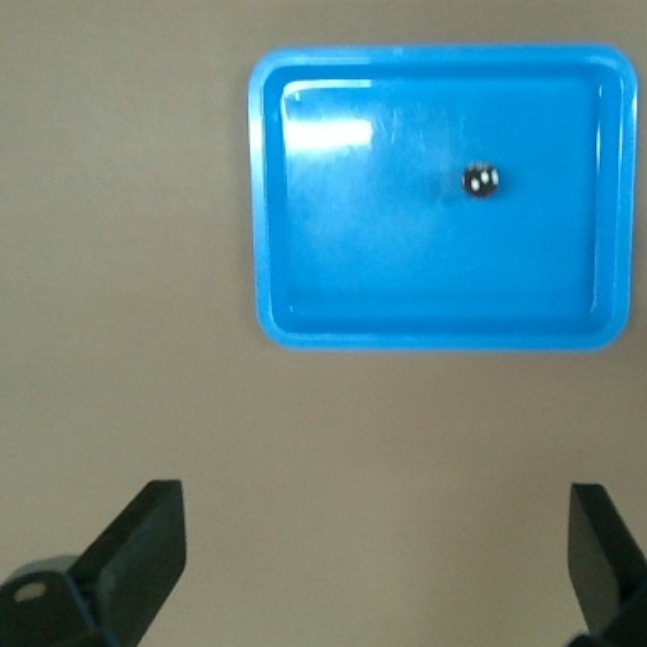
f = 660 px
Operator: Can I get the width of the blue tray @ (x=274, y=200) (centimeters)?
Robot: My estimate is 33.5 cm.
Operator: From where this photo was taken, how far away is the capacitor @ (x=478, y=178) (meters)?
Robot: It's roughly 0.547 m from the lens.
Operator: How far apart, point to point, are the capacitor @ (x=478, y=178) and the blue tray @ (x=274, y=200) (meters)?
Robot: It comes to 0.187 m.
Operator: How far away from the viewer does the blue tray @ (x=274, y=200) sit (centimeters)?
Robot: Looks like 59.4 cm.
